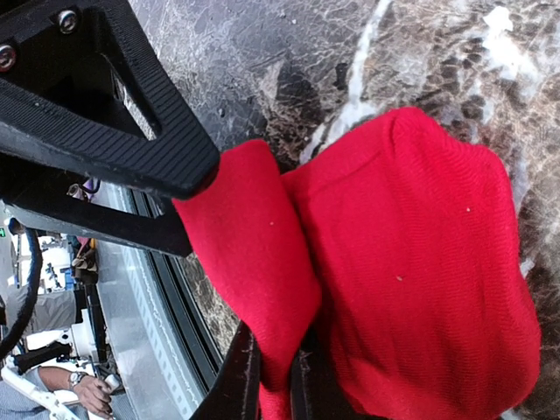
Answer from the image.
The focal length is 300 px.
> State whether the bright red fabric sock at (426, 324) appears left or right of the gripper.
Right
